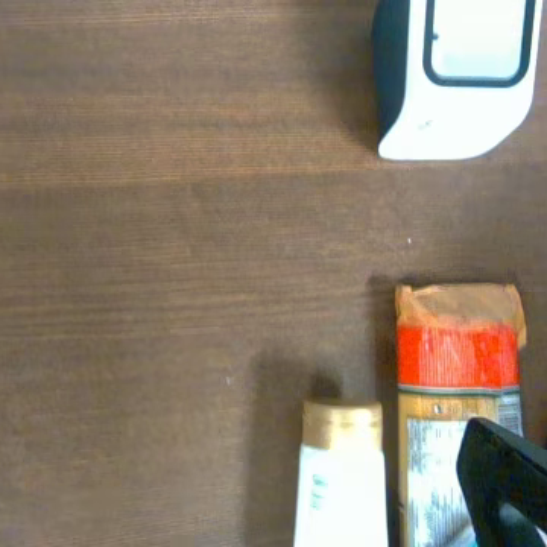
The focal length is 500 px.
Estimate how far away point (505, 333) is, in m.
0.332
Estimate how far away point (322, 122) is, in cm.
36.6
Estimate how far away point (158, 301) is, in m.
0.332
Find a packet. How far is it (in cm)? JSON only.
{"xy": [459, 319], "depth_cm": 33.1}
